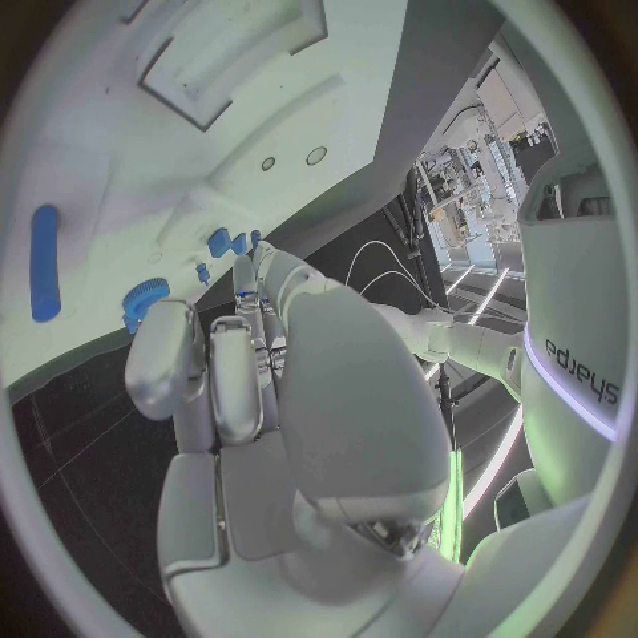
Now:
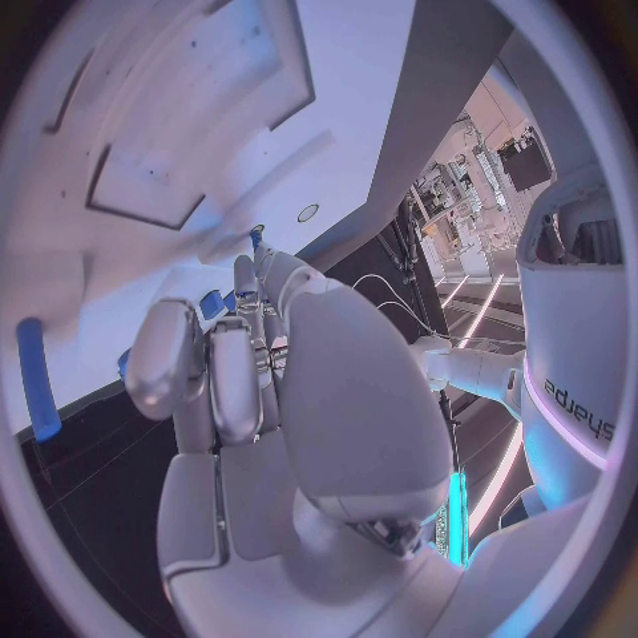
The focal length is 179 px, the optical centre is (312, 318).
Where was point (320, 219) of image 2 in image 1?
[328, 170]
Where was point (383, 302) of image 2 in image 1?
[387, 271]
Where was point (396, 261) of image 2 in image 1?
[402, 235]
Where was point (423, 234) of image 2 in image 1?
[430, 218]
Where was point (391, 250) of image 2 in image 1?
[396, 224]
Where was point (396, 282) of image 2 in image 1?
[401, 254]
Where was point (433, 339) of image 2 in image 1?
[436, 312]
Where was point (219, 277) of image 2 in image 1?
[229, 215]
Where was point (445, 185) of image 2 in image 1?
[456, 171]
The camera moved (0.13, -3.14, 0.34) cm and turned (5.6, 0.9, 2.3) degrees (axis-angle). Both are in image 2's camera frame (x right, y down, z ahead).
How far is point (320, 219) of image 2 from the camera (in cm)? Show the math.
Same point in image 1: (328, 170)
Lens distortion: too large to triangulate
Depth ≈ 19.4 cm
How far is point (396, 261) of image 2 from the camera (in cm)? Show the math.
Same point in image 1: (402, 235)
Lens distortion: too large to triangulate
Depth ≈ 64.1 cm
